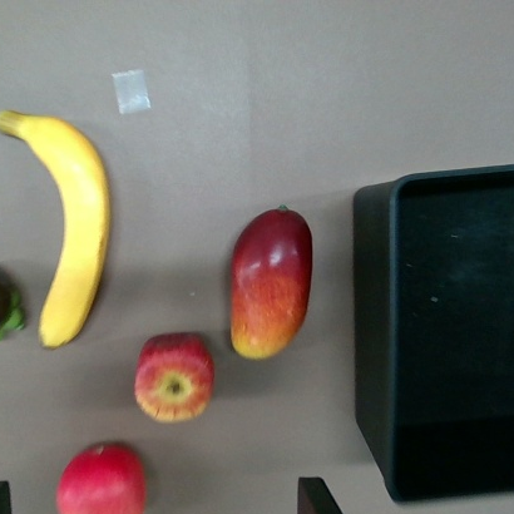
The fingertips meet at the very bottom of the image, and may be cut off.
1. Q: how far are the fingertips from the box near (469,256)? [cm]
Roughly 37.0 cm.
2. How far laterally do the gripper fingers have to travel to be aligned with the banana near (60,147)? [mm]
Left by 85 mm.
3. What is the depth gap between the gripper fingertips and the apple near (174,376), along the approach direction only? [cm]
Roughly 21.1 cm.
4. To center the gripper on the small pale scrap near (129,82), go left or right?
Left.
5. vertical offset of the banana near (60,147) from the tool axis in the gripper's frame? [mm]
Up by 163 mm.
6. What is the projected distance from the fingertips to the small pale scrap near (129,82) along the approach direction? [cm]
Roughly 23.2 cm.
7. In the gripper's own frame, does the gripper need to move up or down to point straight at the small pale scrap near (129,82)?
Up.
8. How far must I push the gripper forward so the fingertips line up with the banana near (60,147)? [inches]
Roughly 8.3 in.
